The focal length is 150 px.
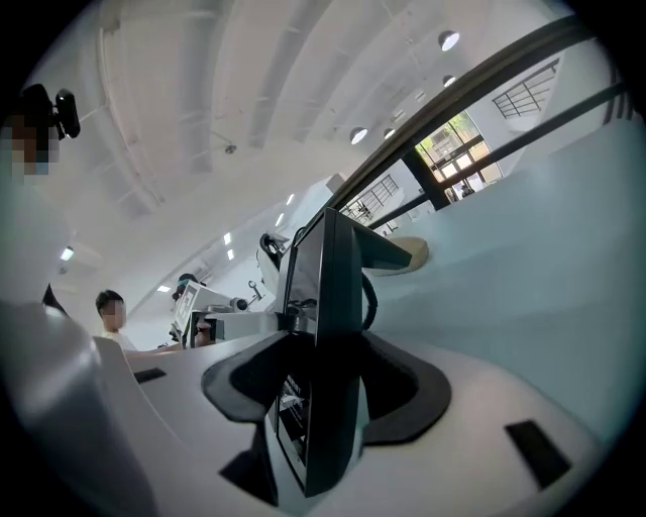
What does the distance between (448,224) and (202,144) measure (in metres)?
3.65

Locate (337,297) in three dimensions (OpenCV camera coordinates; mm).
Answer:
(9, 27, 101)

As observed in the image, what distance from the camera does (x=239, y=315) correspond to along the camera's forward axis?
135 millimetres

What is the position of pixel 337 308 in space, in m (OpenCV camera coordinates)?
(0.008, 0.034, 0.099)

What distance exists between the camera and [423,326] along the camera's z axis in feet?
0.54

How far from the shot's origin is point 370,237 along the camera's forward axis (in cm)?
12.9

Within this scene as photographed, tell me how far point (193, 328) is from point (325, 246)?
0.18 metres

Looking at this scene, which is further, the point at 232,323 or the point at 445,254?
the point at 445,254

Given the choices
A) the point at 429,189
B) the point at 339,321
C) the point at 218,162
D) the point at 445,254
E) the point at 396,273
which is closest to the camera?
the point at 339,321

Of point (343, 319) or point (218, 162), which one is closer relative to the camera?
point (343, 319)

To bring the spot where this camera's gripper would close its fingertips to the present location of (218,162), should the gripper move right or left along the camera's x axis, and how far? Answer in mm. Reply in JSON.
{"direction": "left", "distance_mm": 2291}

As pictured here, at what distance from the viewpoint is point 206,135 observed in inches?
74.20

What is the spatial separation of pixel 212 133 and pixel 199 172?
88.4 centimetres

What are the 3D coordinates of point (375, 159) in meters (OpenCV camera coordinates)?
(0.184, -0.357, 0.481)

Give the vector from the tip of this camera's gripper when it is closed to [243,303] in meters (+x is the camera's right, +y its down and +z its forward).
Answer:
(-0.121, 0.019, 0.113)

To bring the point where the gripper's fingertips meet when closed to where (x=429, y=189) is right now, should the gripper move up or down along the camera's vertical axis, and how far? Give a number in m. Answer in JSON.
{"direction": "up", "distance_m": 0.293}

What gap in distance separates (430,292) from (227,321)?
26.8 cm

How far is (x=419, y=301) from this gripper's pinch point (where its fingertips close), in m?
0.18

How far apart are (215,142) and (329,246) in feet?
12.05

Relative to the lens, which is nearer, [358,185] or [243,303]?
[243,303]

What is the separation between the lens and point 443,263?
225 mm

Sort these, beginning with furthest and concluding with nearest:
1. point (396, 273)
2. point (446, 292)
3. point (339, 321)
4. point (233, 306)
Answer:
point (396, 273) > point (233, 306) > point (446, 292) > point (339, 321)

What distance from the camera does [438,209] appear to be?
0.47 meters

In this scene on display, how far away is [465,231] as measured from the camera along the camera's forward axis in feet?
0.76

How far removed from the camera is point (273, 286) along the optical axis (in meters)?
1.05

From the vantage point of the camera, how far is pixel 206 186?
108.53 inches
